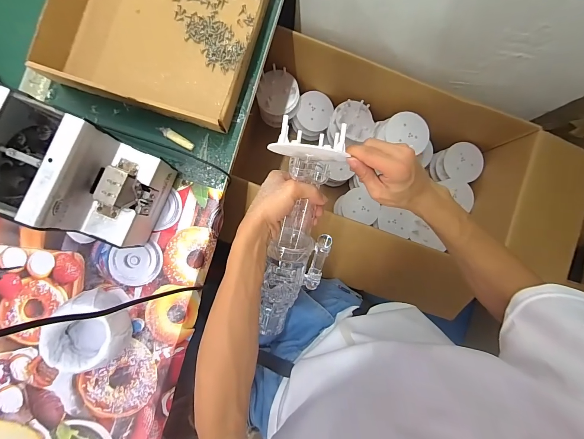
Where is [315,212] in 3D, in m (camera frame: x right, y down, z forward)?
(0.035, -0.010, 0.425)

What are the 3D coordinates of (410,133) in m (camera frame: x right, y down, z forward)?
(0.276, -0.201, 0.688)

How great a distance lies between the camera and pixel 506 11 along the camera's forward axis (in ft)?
1.607

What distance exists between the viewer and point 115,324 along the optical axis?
398 mm

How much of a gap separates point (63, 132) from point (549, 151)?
85.9cm

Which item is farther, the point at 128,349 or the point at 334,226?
the point at 334,226

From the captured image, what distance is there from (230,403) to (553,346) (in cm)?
32.5

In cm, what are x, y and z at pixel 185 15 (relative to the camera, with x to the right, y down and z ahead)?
(-17.0, -32.6, 47.0)

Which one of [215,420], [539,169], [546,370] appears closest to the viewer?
[546,370]

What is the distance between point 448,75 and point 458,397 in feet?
2.119

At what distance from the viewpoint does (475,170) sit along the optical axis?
2.522ft

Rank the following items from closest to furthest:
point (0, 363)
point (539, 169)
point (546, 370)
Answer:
1. point (546, 370)
2. point (0, 363)
3. point (539, 169)

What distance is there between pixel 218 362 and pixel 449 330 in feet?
1.973

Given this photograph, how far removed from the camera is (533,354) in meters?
0.261

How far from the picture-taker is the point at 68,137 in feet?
1.020

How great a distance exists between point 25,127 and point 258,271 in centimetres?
32.2

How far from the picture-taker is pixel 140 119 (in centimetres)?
45.8

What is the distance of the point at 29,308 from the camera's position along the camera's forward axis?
0.429 metres

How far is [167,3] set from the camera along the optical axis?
1.539 feet

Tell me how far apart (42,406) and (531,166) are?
0.988 metres

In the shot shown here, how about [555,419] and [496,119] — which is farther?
[496,119]

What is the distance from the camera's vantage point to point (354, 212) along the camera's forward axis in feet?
2.594
